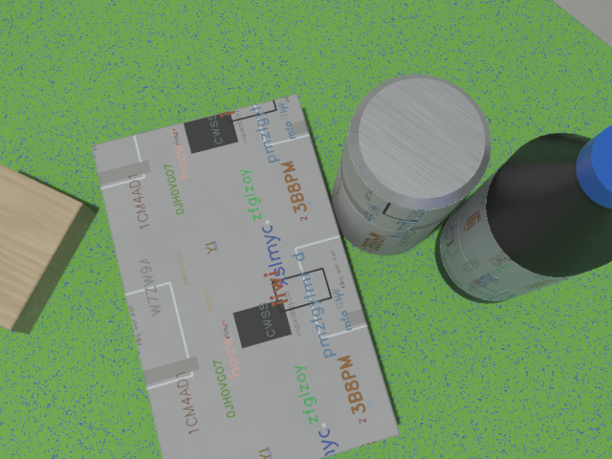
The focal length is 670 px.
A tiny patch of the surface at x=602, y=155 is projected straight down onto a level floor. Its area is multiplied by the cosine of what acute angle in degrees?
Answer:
0
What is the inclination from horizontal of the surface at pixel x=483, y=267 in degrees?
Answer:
90
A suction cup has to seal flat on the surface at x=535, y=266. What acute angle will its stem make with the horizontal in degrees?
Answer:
0
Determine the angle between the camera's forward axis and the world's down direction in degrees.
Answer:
13
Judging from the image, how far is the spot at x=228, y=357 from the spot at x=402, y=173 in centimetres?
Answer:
14.0
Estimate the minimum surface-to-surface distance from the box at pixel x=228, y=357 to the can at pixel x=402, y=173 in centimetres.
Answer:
0.4
